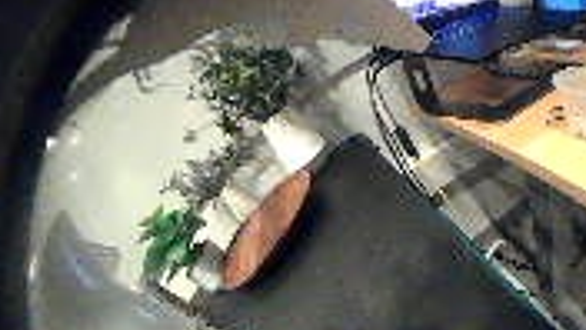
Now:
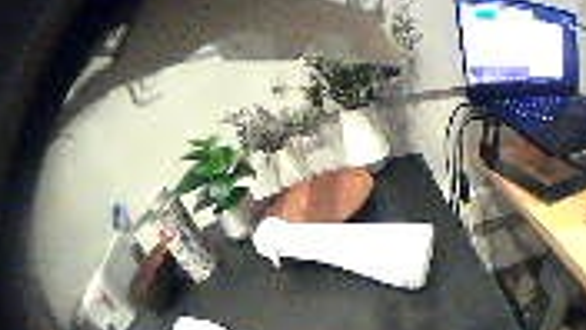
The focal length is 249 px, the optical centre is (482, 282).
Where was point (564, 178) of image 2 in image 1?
[515, 93]
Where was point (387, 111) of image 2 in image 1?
[313, 106]
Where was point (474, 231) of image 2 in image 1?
[448, 189]
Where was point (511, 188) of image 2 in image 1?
[460, 123]
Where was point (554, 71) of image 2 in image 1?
out of view
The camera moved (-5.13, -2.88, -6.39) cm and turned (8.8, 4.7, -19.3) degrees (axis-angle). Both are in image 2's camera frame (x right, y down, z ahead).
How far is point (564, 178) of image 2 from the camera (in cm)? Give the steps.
In image 1: (515, 93)
Lens distortion: too large to triangulate
Depth by eye: about 53.8 cm
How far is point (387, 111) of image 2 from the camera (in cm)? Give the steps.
In image 1: (313, 106)
Lens distortion: too large to triangulate
Depth by eye: about 55.0 cm
